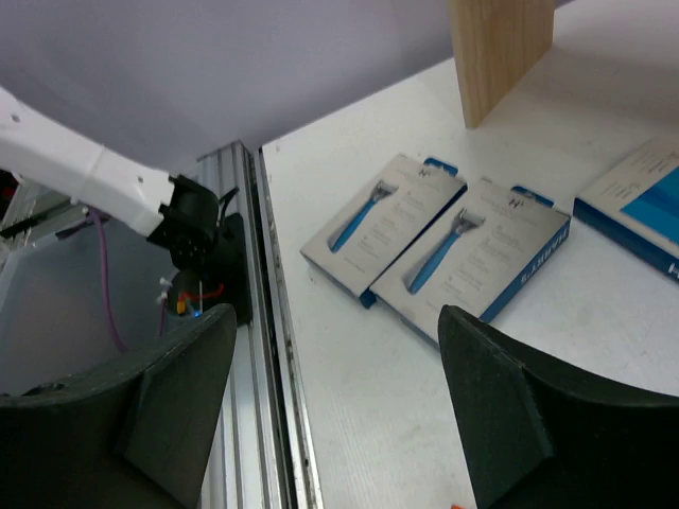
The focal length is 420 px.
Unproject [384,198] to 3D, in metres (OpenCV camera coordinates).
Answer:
(0.059, -0.067, 0.519)

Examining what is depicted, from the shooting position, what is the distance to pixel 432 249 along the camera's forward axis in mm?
454

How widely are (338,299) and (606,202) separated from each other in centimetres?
30.2

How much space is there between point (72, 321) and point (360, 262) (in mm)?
491

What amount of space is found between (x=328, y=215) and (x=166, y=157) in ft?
1.211

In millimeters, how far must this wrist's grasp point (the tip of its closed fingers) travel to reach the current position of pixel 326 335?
342

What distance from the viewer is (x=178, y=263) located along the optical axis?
0.521m

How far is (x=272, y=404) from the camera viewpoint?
45.8 centimetres

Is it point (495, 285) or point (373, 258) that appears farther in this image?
point (373, 258)

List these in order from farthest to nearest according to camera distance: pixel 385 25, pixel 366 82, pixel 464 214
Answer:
pixel 366 82
pixel 385 25
pixel 464 214

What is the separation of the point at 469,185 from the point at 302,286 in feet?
0.815

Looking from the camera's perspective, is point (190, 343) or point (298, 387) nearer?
point (190, 343)

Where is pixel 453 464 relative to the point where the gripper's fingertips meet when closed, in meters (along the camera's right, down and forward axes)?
(0.105, 0.167, 0.215)

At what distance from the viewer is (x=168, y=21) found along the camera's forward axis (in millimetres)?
596

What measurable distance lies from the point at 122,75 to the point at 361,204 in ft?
1.416

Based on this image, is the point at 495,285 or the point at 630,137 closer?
the point at 495,285

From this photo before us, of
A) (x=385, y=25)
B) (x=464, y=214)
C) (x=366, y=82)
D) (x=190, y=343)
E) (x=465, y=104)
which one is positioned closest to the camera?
(x=190, y=343)

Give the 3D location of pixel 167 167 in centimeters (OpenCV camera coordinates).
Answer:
(-31.8, -16.1, 77.7)

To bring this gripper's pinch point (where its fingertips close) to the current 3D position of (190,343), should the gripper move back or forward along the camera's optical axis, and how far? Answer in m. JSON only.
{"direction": "back", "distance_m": 0.044}

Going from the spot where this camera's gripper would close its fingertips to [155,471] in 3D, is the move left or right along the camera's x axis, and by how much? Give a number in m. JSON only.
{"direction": "left", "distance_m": 0.035}

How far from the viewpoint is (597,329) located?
0.384m

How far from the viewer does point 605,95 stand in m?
0.533

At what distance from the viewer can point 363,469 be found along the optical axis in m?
0.388

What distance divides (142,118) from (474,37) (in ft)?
1.743

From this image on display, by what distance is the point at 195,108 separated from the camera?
706mm

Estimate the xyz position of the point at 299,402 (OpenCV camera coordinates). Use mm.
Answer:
(-40, 161, 449)

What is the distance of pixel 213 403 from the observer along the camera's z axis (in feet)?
0.407
